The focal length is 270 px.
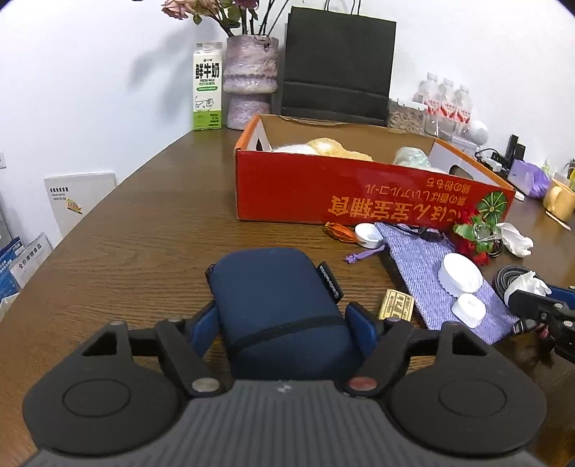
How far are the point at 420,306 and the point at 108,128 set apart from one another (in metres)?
0.95

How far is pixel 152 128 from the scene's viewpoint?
702mm

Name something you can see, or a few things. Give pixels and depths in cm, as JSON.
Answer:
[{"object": "white ribbed lid", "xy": [460, 274], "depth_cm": 18.1}, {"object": "smaller white cap", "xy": [469, 309], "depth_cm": 16.1}, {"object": "wooden table", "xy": [143, 244], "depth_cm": 22.1}, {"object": "navy zip pouch", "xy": [278, 305], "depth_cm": 13.1}, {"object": "purple cloth bag", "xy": [431, 272], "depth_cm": 19.7}, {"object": "open red carton", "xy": [359, 194], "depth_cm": 23.9}]

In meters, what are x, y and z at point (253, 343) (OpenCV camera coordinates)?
(-0.014, 0.047, 0.116)

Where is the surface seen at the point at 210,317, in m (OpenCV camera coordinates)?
(-0.037, 0.038, 0.123)

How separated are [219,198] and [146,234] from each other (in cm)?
9.8

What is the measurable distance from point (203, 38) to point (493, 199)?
75.6 cm

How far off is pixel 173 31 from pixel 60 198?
0.80m

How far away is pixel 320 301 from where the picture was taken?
13.6 centimetres

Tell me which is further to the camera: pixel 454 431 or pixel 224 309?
pixel 224 309

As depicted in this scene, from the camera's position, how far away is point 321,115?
581 mm

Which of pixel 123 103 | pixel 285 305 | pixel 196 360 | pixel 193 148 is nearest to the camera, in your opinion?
pixel 196 360

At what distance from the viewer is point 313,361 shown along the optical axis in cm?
11.0

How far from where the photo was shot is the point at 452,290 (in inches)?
7.08

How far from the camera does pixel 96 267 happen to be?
0.625 feet

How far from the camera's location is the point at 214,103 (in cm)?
58.5

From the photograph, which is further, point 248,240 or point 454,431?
point 248,240

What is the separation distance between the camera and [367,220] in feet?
0.84
